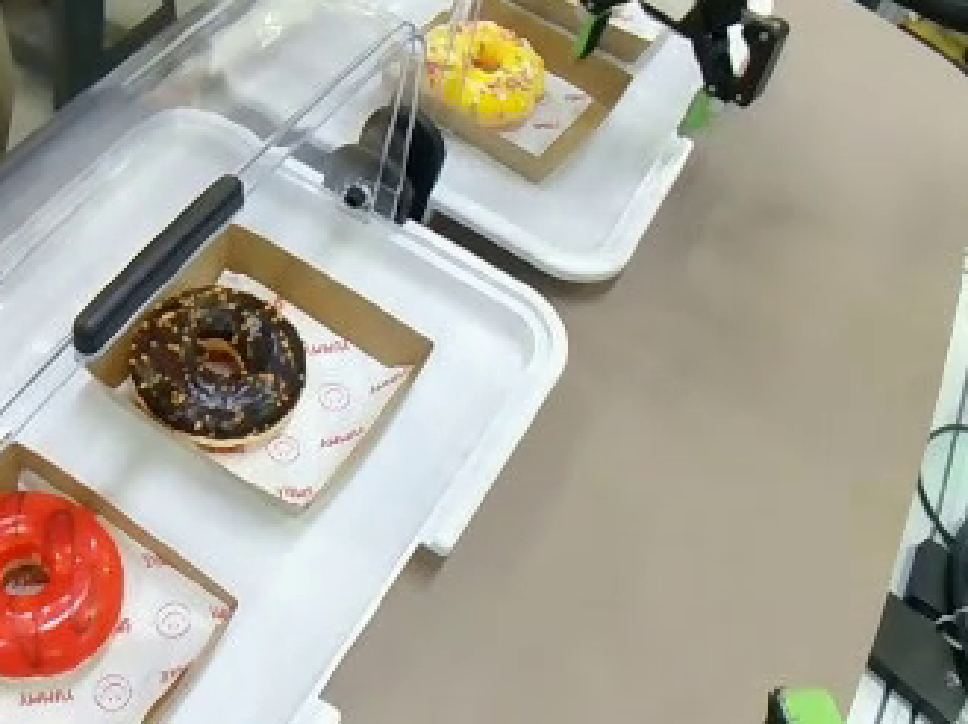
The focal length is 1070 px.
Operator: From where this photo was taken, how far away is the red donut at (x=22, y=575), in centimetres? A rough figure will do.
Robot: 48 cm
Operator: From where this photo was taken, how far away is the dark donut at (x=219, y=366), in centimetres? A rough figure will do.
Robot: 55 cm
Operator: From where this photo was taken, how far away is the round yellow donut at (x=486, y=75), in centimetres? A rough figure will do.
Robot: 71 cm
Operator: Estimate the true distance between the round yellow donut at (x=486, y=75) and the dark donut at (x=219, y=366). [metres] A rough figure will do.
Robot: 0.31 m
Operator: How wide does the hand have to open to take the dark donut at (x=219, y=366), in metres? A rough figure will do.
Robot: 0.09 m
